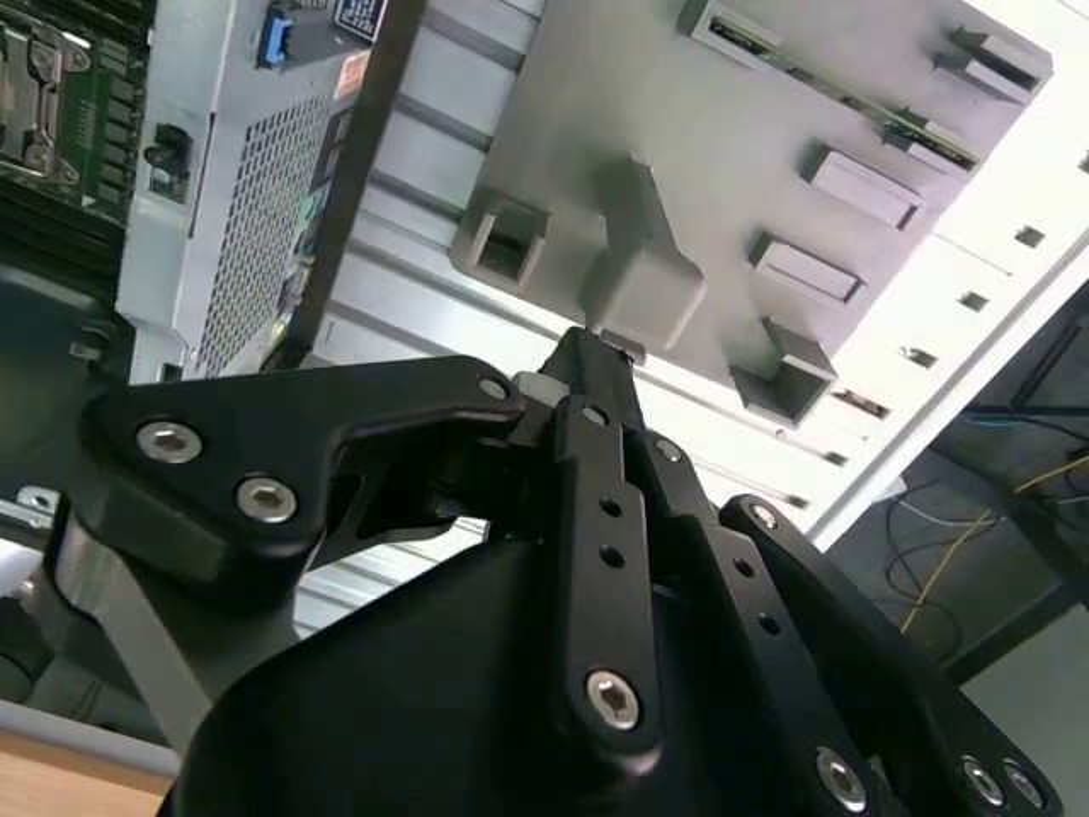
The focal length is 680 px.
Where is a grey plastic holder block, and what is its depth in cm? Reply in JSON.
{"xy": [785, 395], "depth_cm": 37.1}
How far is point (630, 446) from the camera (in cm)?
12.7
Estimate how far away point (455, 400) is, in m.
0.105
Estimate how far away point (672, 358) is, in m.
0.382
